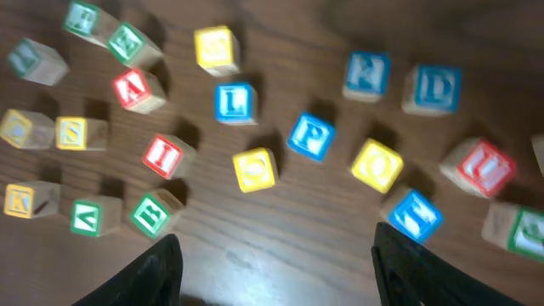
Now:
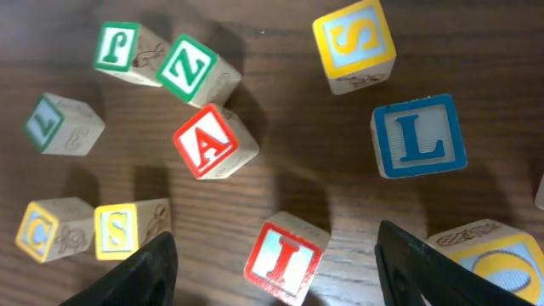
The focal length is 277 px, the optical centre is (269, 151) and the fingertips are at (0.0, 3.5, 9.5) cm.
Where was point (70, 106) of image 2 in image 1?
[44, 50]
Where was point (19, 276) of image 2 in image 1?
out of view
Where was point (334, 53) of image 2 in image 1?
[204, 54]
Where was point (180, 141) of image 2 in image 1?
[117, 86]
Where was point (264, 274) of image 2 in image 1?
[153, 162]
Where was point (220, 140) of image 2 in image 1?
[141, 90]
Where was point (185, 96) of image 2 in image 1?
[124, 61]
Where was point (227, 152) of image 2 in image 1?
[144, 97]
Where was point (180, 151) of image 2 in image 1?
[116, 92]
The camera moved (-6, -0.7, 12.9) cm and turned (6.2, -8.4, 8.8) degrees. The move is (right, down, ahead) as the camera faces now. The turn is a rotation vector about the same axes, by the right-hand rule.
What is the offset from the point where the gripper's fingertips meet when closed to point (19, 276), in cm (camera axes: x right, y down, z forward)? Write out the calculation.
Same point in image 1: out of view, so can't triangulate
Depth by eye ≈ 21.8 cm
Right of the camera = (x − centre x) × depth / focal length = (19 − 269) × 21.8 / 277 = -19.7 cm
Down from the camera = (y − centre y) × depth / focal length = (276 − 151) × 21.8 / 277 = 9.8 cm
From the fingertips = (right, down, depth) − fingertips = (-19.7, 9.8, 21.8) − (0.0, 3.5, 9.5) = (-19.7, 6.3, 12.3) cm
Between the fingers? no
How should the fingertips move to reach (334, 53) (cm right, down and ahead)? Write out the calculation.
Same point in image 1: (204, 54)
Lens distortion: small
With the camera's turn undone = (204, 54) rotated by (-6.2, 8.4, -8.8) degrees = (236, 96)
Parallax in x = 236 − 334 = -98 px
Pixels from centre = 236 − 269 = -33 px
Depth = (focal length × move right − pixels from centre × move ahead) / parallax = (277 × (-6) − (-33) × 12.9) / (-98) = (-1662 − (-425.7)) / (-98) = -1236.3 / (-98) = 12.6 cm
Right of the camera = (x − centre x) × depth / focal length = (334 − 269) × 12.6 / 277 = 3.0 cm
Down from the camera = (y − centre y) × depth / focal length = (53 − 151) × 12.6 / 277 = -4.5 cm
From the fingertips = (right, down, depth) − fingertips = (3.0, -4.5, 12.6) − (0.0, 3.5, 9.5) = (3.0, -8.0, 3.1) cm
Between the fingers? no
